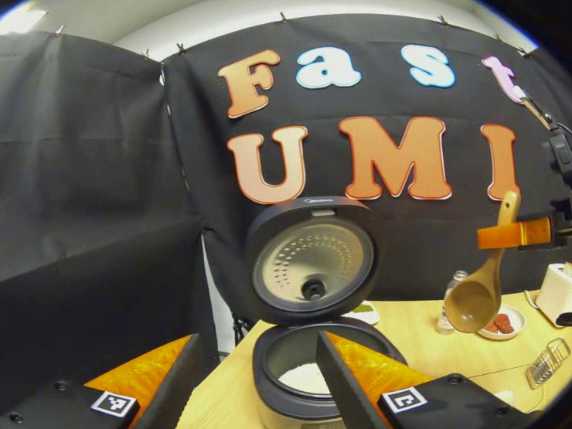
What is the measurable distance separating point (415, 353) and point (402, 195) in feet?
1.778

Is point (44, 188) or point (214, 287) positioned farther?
point (214, 287)

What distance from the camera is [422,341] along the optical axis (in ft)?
1.637

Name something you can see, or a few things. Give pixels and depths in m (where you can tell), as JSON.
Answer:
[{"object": "small wire rack", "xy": [548, 352]}, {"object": "wooden spoon", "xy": [471, 301]}, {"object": "rice cooker", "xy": [302, 410], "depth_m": 0.210}]

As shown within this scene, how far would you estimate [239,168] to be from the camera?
971mm

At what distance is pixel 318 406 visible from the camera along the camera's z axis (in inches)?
8.39

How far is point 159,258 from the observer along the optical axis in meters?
0.804

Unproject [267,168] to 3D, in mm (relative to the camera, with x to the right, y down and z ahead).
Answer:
(-66, -199, 928)

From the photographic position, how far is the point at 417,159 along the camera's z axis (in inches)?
28.15

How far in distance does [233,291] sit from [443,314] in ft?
2.980

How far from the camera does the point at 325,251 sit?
1.285 feet

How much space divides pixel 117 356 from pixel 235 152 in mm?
975

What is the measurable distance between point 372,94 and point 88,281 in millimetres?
1130

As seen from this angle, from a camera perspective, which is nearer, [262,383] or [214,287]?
[262,383]

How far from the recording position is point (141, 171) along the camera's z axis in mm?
798

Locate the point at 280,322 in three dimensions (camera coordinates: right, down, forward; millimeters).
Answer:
(-4, 224, 413)

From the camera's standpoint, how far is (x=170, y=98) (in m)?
0.997

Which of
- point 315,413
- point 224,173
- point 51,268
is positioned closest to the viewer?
point 315,413
